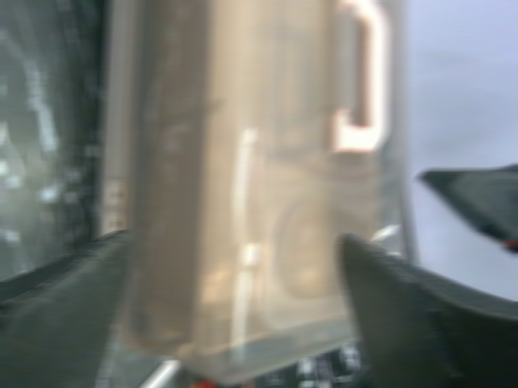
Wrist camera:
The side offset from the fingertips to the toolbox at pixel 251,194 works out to 0.9 cm right.
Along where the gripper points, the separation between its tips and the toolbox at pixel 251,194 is 4.5 cm.
